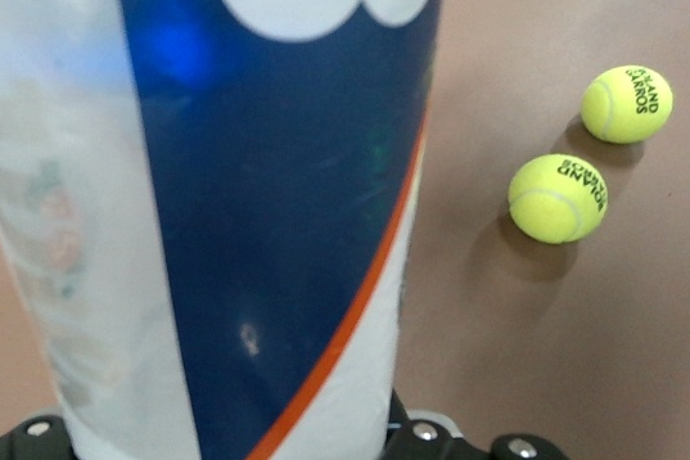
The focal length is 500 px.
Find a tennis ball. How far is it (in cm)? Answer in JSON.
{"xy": [557, 195], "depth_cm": 36.1}
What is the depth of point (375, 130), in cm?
6.1
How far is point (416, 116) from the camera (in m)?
0.067
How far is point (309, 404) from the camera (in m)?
0.076
